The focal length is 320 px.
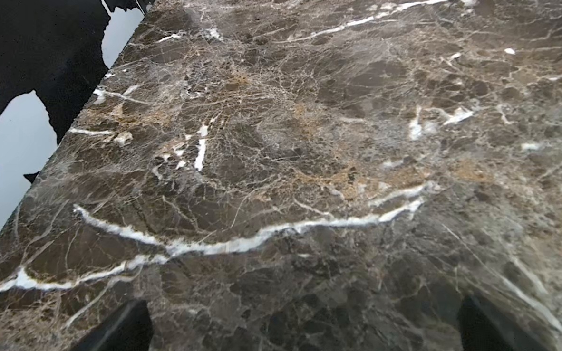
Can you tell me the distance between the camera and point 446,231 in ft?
0.542

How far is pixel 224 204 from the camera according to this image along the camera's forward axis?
0.674 ft

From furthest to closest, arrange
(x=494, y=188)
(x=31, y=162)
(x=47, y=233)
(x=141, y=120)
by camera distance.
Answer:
(x=31, y=162)
(x=141, y=120)
(x=47, y=233)
(x=494, y=188)

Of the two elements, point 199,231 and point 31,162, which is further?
point 31,162

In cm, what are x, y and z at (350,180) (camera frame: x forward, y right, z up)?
(19.3, 4.2, -0.2)

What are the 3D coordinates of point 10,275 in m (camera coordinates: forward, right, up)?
(0.216, -0.164, -0.055)

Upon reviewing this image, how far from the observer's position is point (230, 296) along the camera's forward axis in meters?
0.176

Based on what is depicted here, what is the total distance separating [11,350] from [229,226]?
0.125 metres

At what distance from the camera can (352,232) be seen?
0.579 feet

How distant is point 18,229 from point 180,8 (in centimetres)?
24.9

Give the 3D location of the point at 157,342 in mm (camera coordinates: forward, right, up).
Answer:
(174, -60, -75)

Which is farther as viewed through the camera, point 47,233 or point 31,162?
point 31,162

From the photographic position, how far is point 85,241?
0.215 meters

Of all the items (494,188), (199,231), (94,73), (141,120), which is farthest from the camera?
(94,73)

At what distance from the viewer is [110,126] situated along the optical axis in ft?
0.883

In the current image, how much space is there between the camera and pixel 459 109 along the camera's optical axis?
0.199 m

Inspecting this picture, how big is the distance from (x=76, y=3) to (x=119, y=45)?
0.067 m

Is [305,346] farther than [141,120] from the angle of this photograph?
No

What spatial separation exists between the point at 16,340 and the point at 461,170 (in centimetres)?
25.8

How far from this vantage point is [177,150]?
0.238 m

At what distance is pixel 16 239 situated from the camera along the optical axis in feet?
0.754

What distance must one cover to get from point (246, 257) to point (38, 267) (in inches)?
5.22

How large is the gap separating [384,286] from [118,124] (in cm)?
23.2
